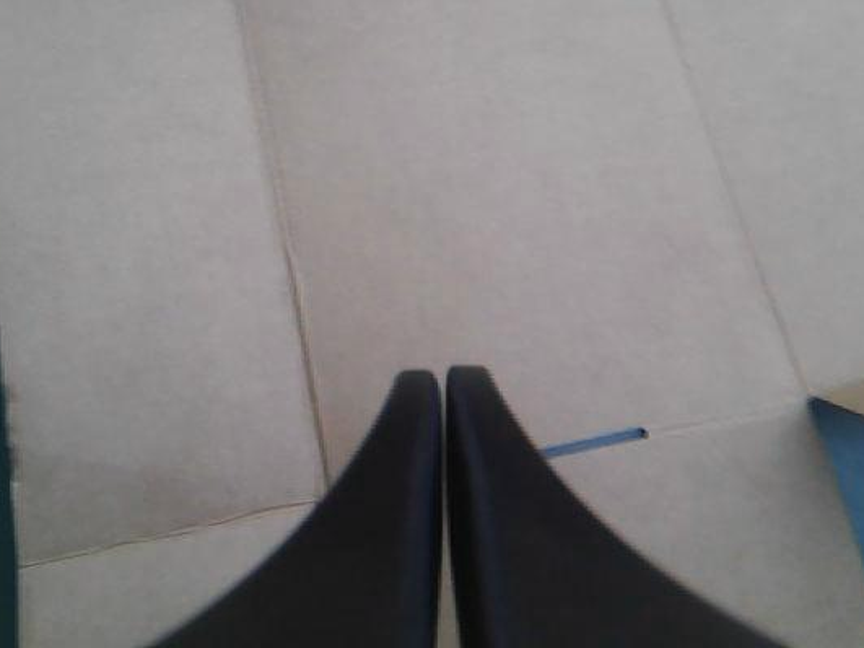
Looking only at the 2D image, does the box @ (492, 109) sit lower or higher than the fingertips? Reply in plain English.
In the 2D image, the box @ (492, 109) appears higher than the fingertips.
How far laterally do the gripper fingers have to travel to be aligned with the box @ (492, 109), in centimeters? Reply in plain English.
The left/right displacement of the box @ (492, 109) relative to the tool tip is 2.3 cm right.
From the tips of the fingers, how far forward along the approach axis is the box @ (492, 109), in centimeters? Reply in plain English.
To be level with the box @ (492, 109), the gripper must still advance 21.5 cm.
